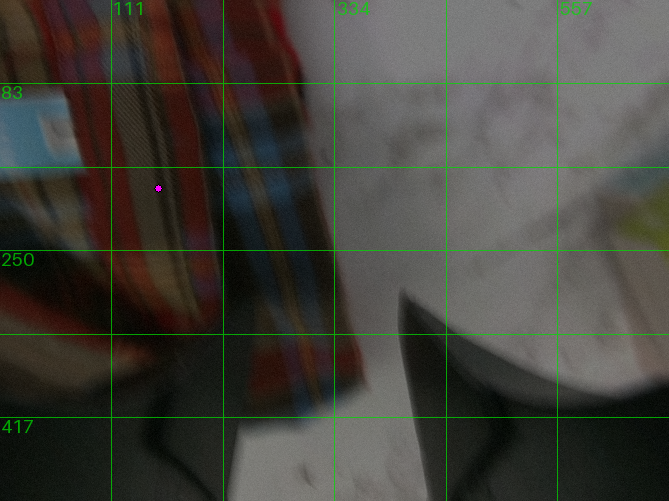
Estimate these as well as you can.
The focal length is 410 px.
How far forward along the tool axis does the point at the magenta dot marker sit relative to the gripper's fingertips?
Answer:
5 mm
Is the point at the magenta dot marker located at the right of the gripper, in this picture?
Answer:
no
